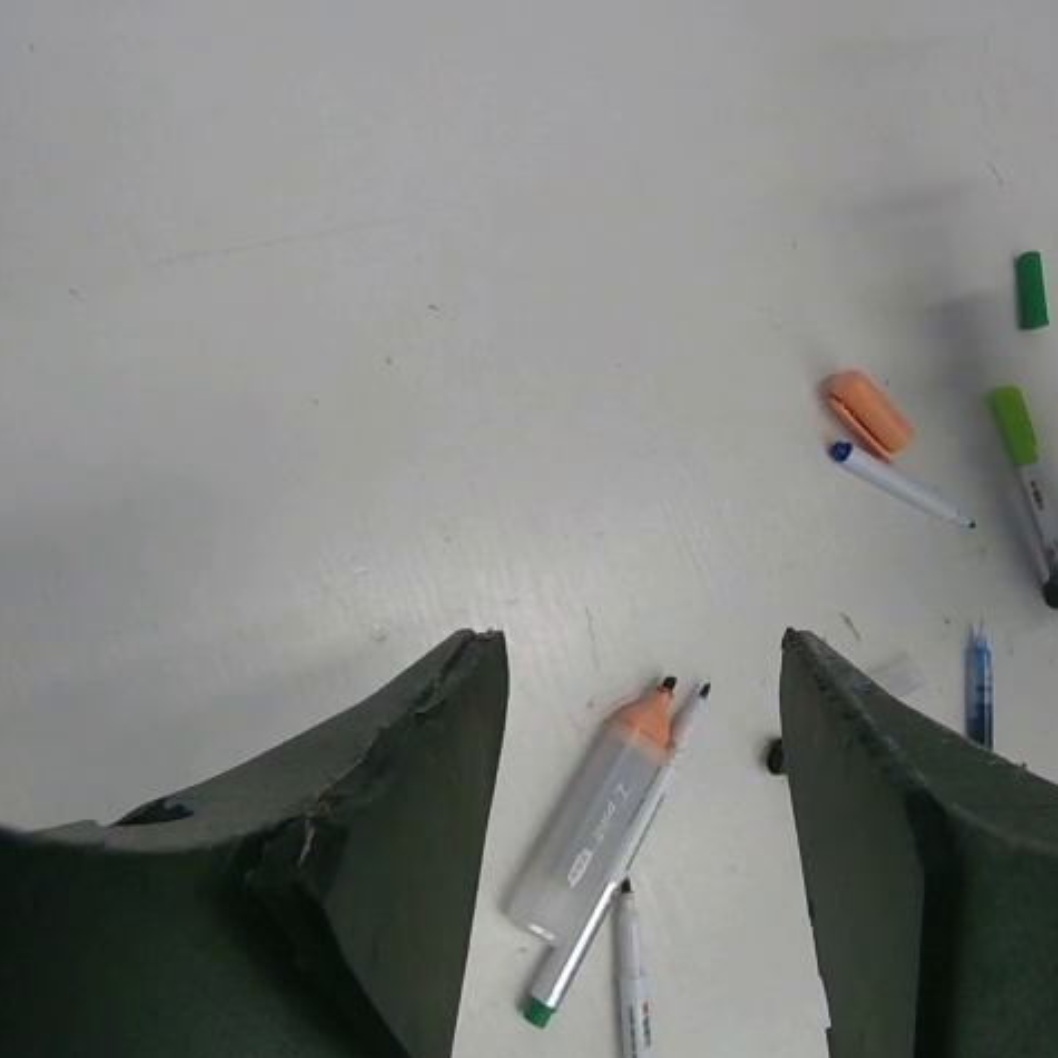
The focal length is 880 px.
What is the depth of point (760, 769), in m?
0.355
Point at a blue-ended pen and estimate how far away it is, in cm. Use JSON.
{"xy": [978, 658], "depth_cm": 40.8}
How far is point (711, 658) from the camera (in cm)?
35.1
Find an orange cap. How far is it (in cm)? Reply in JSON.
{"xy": [874, 422], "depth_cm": 38.2}
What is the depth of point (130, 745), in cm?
26.1
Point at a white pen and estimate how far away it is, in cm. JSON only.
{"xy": [869, 468], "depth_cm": 39.1}
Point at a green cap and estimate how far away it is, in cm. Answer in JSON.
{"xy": [1007, 402], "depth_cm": 43.3}
